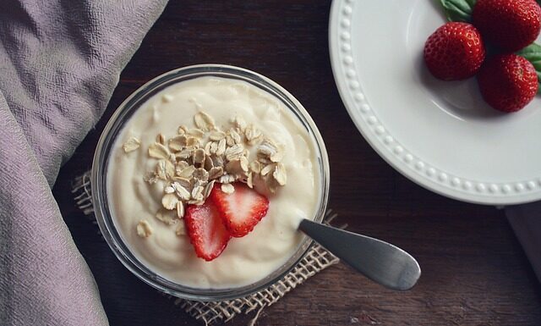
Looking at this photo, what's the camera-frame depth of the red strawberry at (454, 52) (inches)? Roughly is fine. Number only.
21

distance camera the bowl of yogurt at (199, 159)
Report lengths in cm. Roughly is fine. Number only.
50

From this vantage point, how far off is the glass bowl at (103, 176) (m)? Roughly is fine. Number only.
0.52

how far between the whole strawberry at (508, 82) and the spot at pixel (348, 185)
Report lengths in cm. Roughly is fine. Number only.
10

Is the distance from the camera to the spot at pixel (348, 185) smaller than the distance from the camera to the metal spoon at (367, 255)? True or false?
false

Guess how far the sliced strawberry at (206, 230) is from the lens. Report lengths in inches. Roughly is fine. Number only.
20

